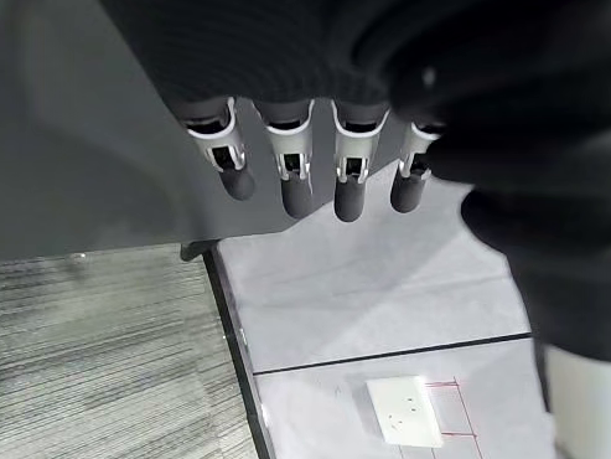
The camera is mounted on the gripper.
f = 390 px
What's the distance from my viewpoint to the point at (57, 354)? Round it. It's roughly 23 in from the lens.
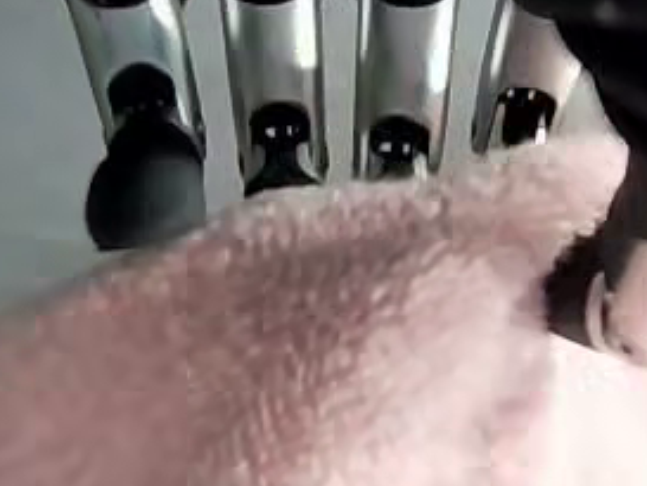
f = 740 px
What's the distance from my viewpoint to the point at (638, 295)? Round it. It's roughly 4 in from the lens.
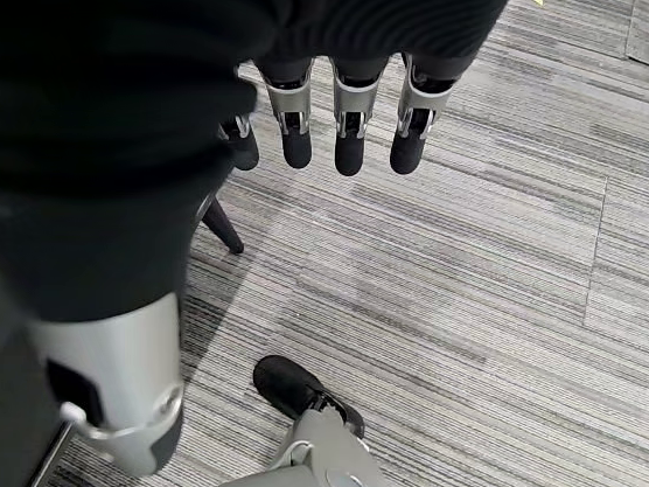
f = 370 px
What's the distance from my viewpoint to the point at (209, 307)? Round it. It's roughly 24 in from the lens.
